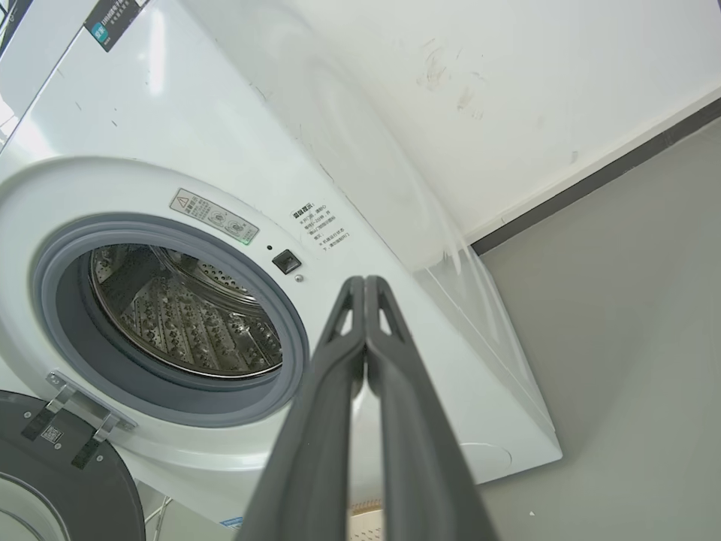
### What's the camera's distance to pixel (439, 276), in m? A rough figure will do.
roughly 0.46 metres

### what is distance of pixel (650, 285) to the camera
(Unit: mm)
roughly 644 millimetres

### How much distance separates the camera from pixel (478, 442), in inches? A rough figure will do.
roughly 20 inches

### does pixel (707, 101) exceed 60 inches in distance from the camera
nope

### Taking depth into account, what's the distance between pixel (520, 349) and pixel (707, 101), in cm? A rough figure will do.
roughly 69 centimetres

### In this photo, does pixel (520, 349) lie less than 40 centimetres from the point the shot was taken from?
nope

